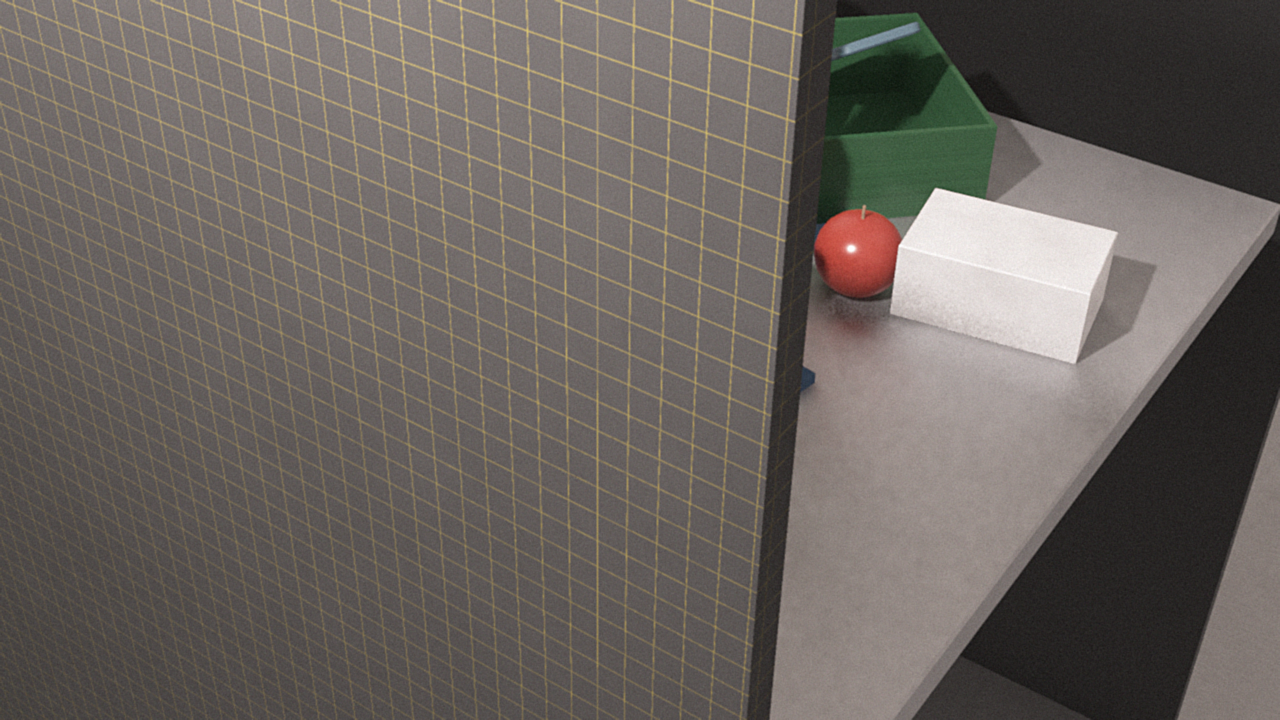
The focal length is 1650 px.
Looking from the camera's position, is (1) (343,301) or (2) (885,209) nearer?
(1) (343,301)

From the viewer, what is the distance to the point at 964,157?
4.177ft

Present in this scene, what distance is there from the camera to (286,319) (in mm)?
713

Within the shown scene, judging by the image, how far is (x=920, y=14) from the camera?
1.67m

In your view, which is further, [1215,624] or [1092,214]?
[1215,624]

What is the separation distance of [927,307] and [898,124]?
0.938ft

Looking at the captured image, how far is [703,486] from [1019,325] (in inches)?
23.57

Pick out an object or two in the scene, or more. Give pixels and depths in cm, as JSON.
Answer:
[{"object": "phone", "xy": [875, 40], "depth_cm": 124.4}]

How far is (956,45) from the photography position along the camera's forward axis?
1662 mm

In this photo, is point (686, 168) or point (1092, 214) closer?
point (686, 168)

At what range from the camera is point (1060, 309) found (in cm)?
112.8

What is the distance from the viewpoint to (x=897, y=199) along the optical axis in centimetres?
128.6

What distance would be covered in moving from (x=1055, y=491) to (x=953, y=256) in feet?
0.63

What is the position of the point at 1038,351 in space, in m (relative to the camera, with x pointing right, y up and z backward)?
(0.278, 0.006, -1.155)

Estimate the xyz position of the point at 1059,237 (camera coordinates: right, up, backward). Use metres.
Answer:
(0.296, 0.086, -1.167)

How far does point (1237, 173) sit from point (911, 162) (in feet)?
1.49

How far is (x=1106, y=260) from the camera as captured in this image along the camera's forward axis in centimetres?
115.2

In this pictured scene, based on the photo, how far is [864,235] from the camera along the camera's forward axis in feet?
3.84
